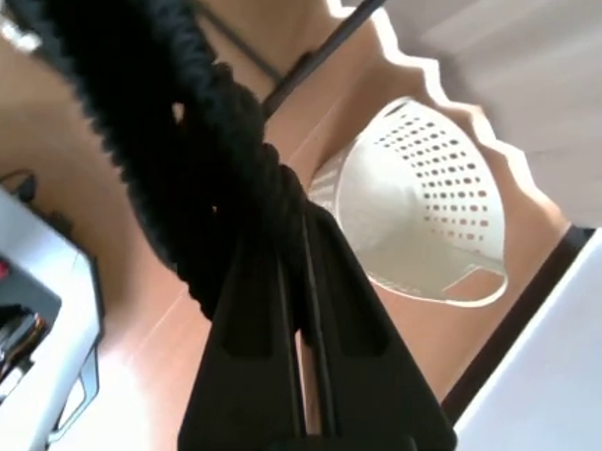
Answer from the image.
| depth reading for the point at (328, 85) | 127.2 centimeters |
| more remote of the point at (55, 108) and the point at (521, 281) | the point at (521, 281) |
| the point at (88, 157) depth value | 109.3 centimeters |
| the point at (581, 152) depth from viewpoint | 120.3 centimeters |
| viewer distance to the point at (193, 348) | 118.1 centimeters |
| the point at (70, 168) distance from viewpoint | 108.0 centimeters |
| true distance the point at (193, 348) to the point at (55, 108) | 70.4 centimeters |
